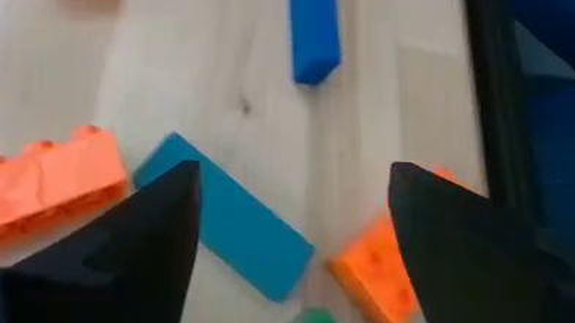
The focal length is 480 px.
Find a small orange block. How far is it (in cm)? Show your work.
Pixel: (381, 269)
Edges: (354, 237), (415, 315)
Size in the image = sqrt((415 - 354)**2 + (315 - 237)**2) = 99 px
True size ~ 3.5 cm
Depth = focal length * true size / size in the image = 480 * 3.5 / 99 = 17.0 cm
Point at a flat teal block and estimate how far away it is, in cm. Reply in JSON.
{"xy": [227, 217], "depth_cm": 17.8}
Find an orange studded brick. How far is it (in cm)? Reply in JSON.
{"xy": [16, 189], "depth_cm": 14.7}
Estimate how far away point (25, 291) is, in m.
0.037
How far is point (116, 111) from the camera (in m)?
0.197
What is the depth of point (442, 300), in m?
0.081
